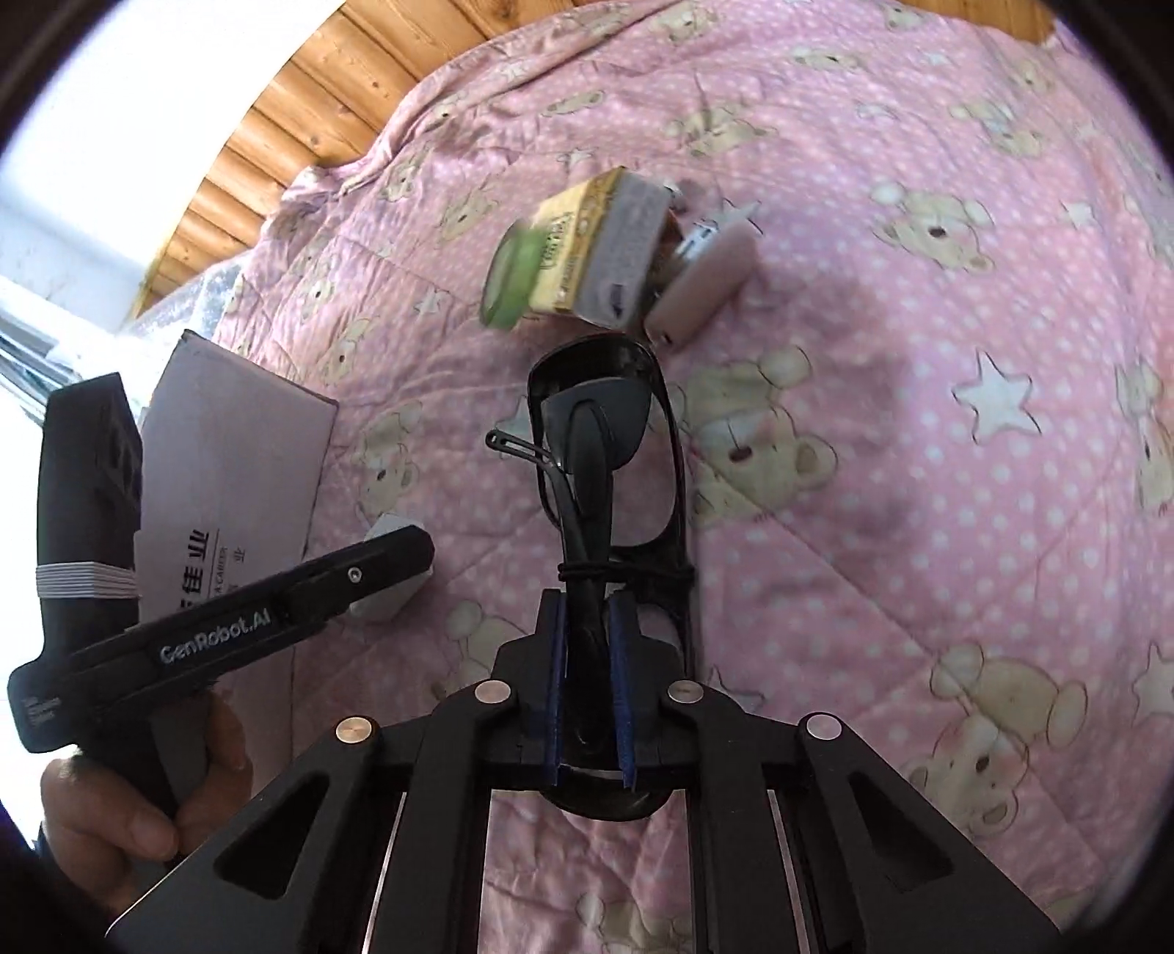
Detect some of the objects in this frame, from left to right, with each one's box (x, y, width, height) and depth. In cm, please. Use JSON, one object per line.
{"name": "white cardboard box", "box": [135, 332, 203, 456], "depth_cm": 20.0}
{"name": "green round container", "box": [480, 220, 67, 111], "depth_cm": 15.4}

